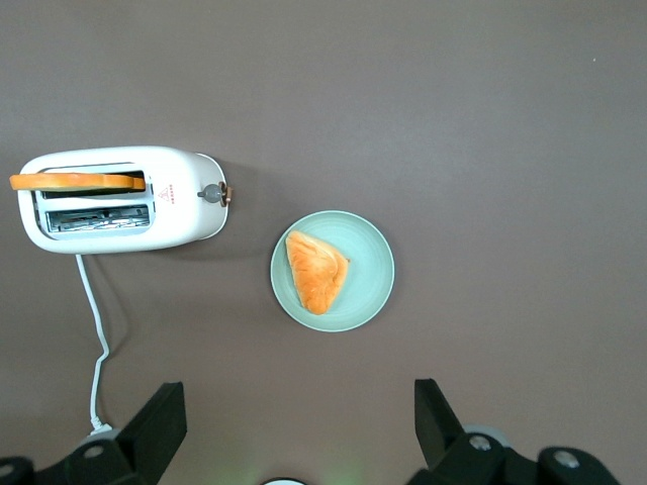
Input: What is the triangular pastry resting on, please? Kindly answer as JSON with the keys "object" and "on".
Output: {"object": "triangular pastry", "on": "green plate"}
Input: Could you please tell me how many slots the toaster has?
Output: Two slots.
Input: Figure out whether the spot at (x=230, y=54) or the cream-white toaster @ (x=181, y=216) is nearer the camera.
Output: the cream-white toaster @ (x=181, y=216)
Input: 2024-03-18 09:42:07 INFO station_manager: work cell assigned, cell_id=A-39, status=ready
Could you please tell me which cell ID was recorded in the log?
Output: The recorded cell ID was A-39.
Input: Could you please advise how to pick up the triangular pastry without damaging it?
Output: Grip it gently, without squeezing.
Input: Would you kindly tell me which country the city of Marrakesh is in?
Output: Marrakesh is in Morocco.
